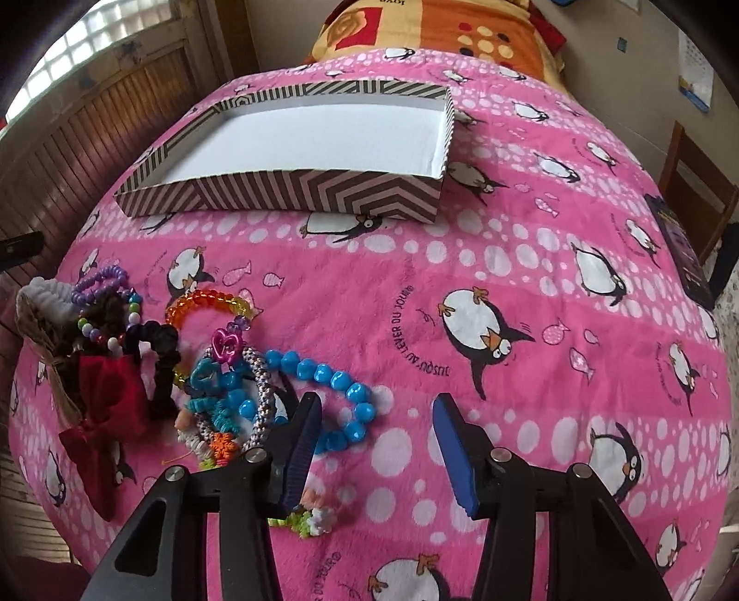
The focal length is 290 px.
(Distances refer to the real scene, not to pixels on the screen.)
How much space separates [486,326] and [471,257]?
0.046 m

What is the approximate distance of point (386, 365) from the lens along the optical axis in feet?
0.437

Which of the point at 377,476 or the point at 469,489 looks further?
the point at 377,476

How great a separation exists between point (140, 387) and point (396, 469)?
136 millimetres

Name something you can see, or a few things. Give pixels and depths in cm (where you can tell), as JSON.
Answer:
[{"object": "blue bead bracelet", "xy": [333, 383]}, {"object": "red bow", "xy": [106, 397]}, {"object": "rainbow bracelet", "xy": [208, 298]}, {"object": "shallow striped box", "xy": [300, 194], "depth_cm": 16.6}, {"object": "wooden chair", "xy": [693, 184]}, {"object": "black scrunchie", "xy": [156, 342], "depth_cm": 11.7}]

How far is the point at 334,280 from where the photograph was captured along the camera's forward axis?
0.156m

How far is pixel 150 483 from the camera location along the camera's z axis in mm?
104

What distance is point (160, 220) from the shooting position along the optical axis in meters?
0.202

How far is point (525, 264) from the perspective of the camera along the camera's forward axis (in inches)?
6.23

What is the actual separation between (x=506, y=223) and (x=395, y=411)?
14.9 cm

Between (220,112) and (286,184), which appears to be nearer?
(286,184)

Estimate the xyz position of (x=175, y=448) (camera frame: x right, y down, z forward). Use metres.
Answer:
(-0.104, 0.064, 0.115)

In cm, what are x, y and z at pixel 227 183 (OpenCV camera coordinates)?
(-10.2, -10.1, 16.3)

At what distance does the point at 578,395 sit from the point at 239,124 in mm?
450

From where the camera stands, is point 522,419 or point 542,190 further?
point 542,190

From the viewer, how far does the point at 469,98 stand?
274 mm

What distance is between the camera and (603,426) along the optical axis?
0.110 meters

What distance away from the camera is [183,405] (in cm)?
12.6
